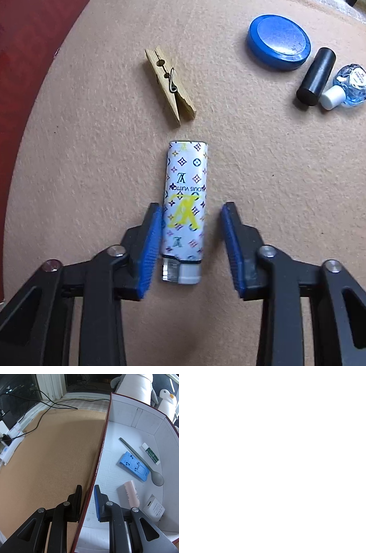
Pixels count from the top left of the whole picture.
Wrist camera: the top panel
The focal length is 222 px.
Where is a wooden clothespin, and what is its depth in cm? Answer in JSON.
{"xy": [171, 85], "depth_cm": 13.2}
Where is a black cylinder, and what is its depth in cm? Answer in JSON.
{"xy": [316, 76], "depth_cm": 13.0}
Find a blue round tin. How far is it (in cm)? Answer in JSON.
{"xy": [280, 43], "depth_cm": 13.7}
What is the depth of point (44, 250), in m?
0.122
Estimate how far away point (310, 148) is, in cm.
13.3
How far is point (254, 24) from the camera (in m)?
0.142
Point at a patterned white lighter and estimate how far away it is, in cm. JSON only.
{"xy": [186, 175], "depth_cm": 12.1}
